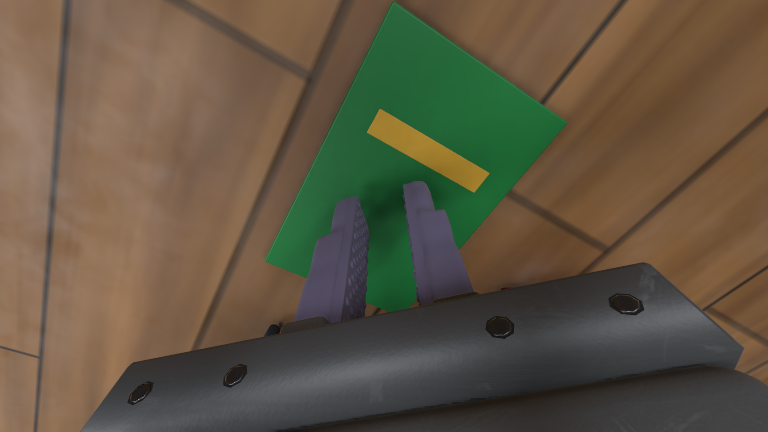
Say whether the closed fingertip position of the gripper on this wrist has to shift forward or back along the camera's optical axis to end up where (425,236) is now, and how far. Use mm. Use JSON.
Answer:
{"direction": "back", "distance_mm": 46}

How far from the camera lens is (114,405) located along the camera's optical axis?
0.211 ft

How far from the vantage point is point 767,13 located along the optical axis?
0.13 m

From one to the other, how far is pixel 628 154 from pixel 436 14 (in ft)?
0.36

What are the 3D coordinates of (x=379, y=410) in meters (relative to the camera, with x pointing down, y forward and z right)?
(0.030, 0.051, -0.001)

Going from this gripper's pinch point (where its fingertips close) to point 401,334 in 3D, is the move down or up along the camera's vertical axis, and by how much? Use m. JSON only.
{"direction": "down", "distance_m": 0.026}

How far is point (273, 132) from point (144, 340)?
177 millimetres

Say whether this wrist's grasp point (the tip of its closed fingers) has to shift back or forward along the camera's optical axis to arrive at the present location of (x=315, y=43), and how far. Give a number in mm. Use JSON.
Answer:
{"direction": "back", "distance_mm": 23}

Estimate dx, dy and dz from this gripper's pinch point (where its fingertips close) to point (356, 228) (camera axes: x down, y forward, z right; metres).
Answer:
(0.009, -0.022, -0.012)

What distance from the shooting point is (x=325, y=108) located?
0.467 ft

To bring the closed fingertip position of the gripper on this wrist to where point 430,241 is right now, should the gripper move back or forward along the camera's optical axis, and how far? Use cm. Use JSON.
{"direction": "back", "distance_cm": 4.9}

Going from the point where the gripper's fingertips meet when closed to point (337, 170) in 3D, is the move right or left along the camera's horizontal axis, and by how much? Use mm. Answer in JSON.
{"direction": "left", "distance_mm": 23}

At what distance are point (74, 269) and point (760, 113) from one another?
0.35 meters

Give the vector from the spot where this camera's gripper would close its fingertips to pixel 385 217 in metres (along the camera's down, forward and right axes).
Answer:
(0.004, 0.014, 0.000)

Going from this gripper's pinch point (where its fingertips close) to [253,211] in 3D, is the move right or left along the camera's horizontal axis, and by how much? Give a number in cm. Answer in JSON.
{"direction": "left", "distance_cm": 6.8}

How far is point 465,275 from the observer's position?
8.8 centimetres

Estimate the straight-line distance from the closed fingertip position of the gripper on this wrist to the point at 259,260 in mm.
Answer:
83

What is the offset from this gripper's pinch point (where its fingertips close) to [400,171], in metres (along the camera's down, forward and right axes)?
(-0.017, 0.002, 0.007)

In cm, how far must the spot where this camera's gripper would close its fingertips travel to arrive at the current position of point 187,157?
9.6

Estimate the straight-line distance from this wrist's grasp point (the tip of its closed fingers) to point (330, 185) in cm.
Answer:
2.9
